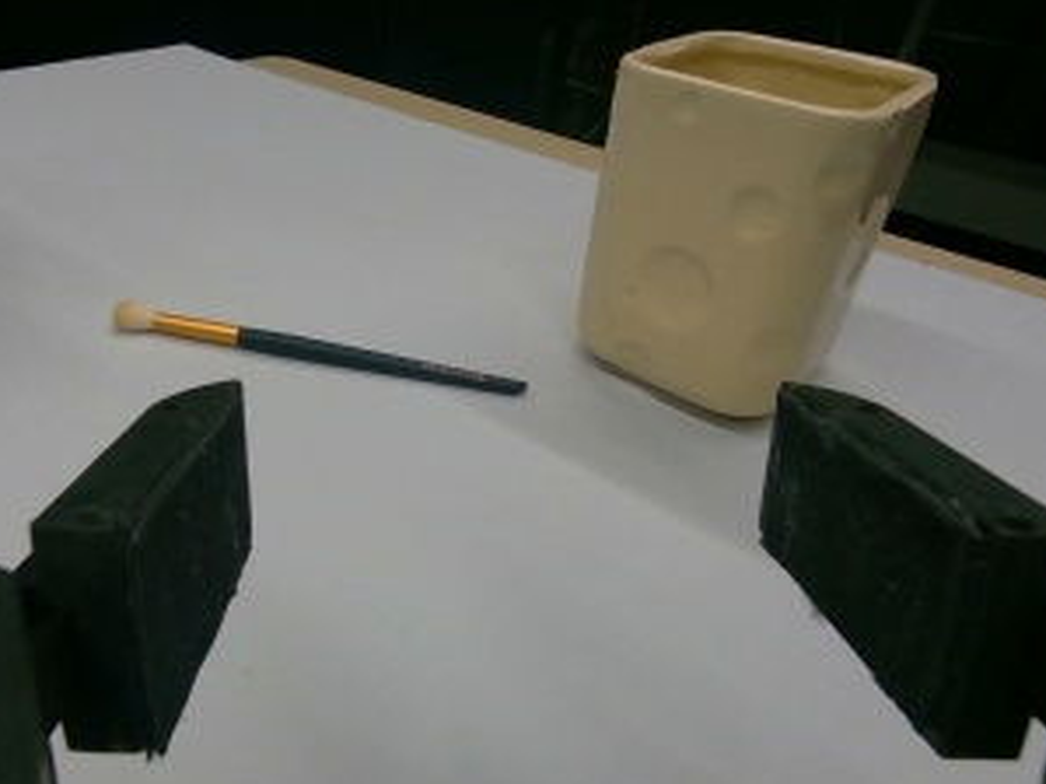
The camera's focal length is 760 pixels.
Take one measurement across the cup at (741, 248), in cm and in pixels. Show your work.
True span ≈ 13.3 cm
Edge pixels: (708, 407), (785, 40)
Span in the image = √((785 − 708)² + (407 − 40)²) = 375 px
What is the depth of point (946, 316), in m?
0.34
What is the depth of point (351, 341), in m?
0.30
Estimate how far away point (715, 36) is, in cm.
27.0
